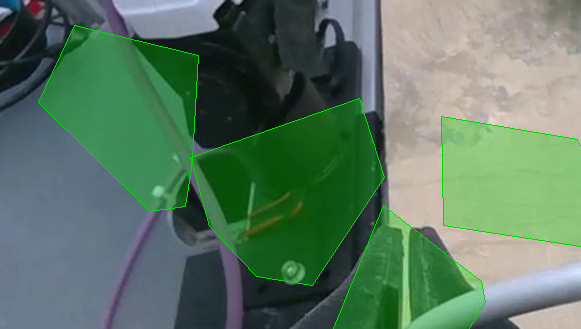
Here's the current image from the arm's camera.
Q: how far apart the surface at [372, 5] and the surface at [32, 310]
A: 323 millimeters
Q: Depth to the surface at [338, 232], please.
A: 394 millimeters
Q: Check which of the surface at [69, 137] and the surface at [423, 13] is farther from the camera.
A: the surface at [69, 137]
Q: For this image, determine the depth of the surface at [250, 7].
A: 333 millimeters
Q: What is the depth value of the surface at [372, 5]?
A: 530 millimeters
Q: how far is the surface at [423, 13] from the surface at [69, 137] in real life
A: 310 millimeters
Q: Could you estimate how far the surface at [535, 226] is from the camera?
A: 348 millimeters
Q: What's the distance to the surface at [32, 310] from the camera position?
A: 498 millimeters
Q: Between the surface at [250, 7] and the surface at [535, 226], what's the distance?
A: 182 millimeters
